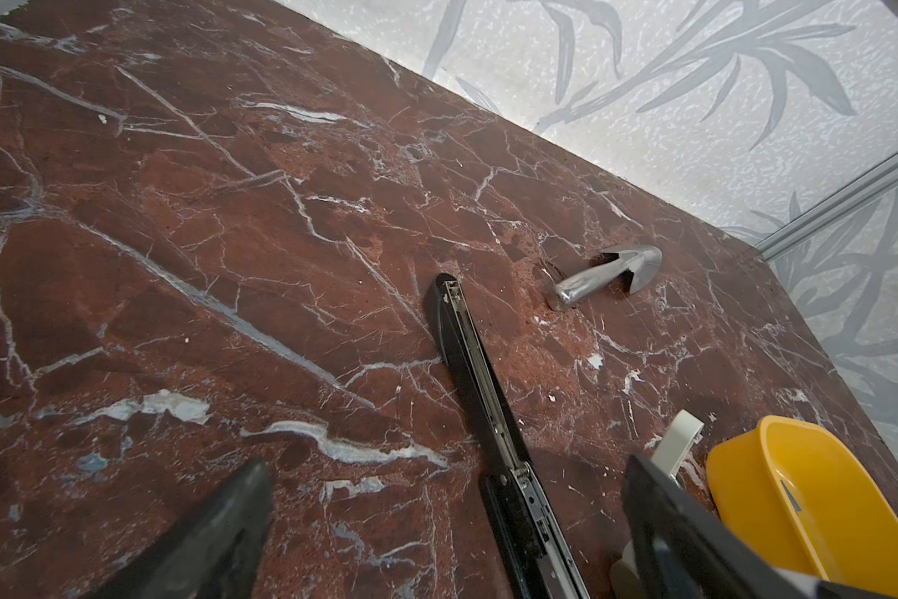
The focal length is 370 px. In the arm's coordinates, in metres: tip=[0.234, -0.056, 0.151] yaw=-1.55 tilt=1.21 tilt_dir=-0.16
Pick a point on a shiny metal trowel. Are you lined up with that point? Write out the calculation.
Shiny metal trowel: pixel (634, 262)
Where the gripper would land if lowered straight down: (320, 547)
Error right in the image: about 0.316 m
Error up in the image: about 0.272 m
Image right, in the arm's axes = (cos(yaw), sin(yaw)) = (cos(-1.55), sin(-1.55)) = (0.021, -1.000)
Image up, in the arm's axes = (-sin(yaw), cos(yaw)) = (1.000, 0.021)
Move = error right * image right + error up * image up = 0.316 * (0.021, -1.000) + 0.272 * (1.000, 0.021) = (0.279, -0.310) m
Goal = tip + move = (0.234, -0.056) + (0.279, -0.310) = (0.513, -0.366) m
Length of the move = sqrt(0.279^2 + (-0.310)^2) = 0.417 m
Lined up (within 0.02 m)? 0.417 >= 0.02, so no
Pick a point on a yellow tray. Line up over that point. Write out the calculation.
Yellow tray: pixel (771, 470)
Where the gripper would land if lowered straight down: (320, 547)
Error right in the image: about 0.319 m
Error up in the image: about 0.048 m
Image right, in the arm's axes = (cos(yaw), sin(yaw)) = (cos(-1.55), sin(-1.55)) = (0.021, -1.000)
Image up, in the arm's axes = (-sin(yaw), cos(yaw)) = (1.000, 0.021)
Move = error right * image right + error up * image up = 0.319 * (0.021, -1.000) + 0.048 * (1.000, 0.021) = (0.055, -0.318) m
Goal = tip + move = (0.234, -0.056) + (0.055, -0.318) = (0.289, -0.374) m
Length of the move = sqrt(0.055^2 + (-0.318)^2) = 0.323 m
Lined up to begin with (within 0.02 m)? 0.323 >= 0.02, so no
